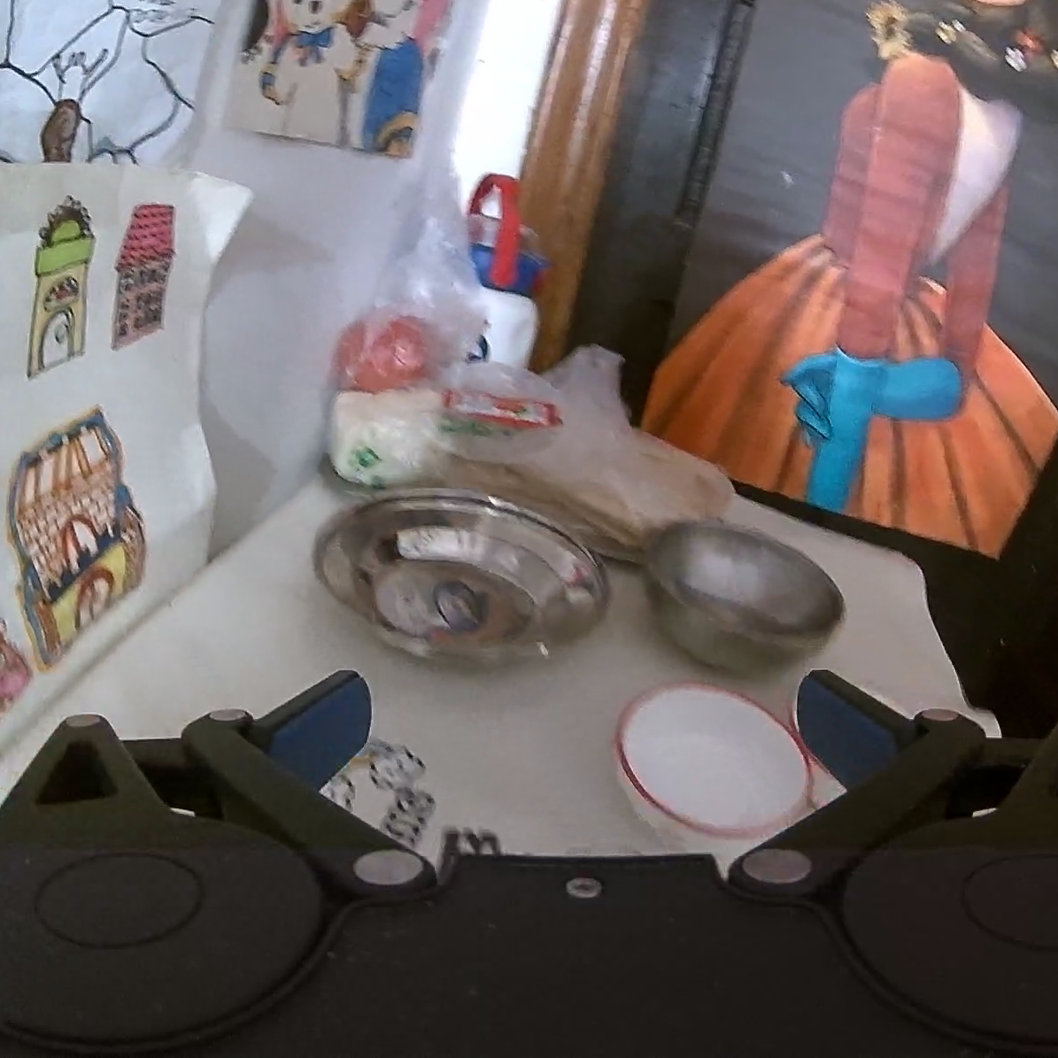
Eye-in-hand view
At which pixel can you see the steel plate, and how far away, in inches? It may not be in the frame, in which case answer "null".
x=459, y=581, 15.3 inches
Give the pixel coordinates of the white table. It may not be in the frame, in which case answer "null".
x=506, y=722
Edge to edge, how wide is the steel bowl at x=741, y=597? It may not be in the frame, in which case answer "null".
It measures about 4.7 inches.
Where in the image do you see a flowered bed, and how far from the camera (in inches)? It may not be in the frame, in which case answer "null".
null
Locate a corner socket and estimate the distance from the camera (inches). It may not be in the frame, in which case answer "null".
null
